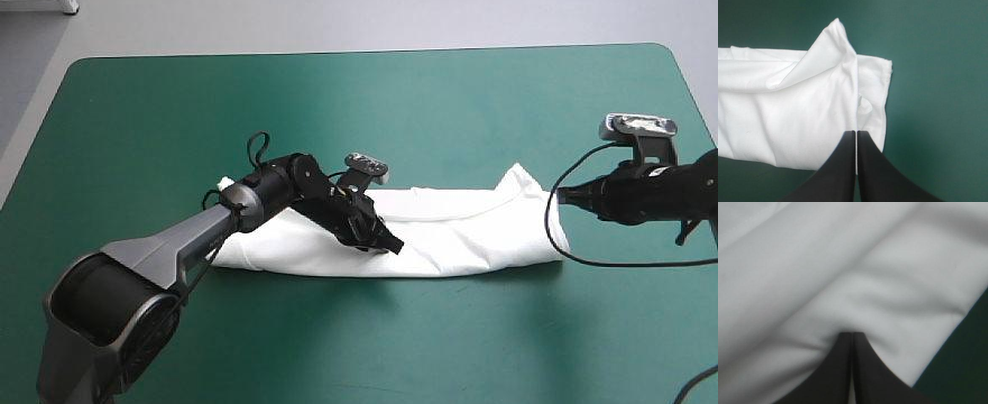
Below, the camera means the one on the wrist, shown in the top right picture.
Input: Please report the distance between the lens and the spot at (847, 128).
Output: That's 0.235 m.
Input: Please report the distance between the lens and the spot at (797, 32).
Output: That's 0.309 m.
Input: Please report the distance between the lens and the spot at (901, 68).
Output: That's 0.264 m.
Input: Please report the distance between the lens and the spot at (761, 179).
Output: That's 0.278 m.
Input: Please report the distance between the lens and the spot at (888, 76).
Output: That's 0.260 m.
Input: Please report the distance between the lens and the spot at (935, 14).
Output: That's 0.271 m.
